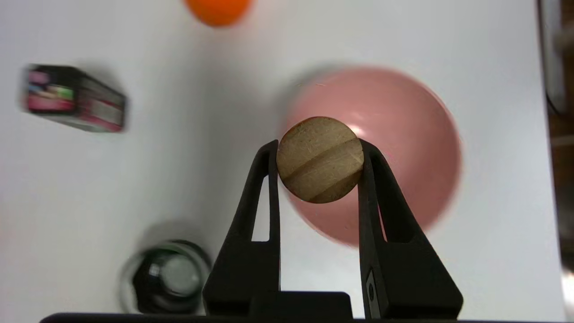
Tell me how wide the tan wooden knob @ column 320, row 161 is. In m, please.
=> That'd be about 0.031 metres.
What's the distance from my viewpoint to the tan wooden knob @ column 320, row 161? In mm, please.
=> The tan wooden knob @ column 320, row 161 sits about 105 millimetres away.
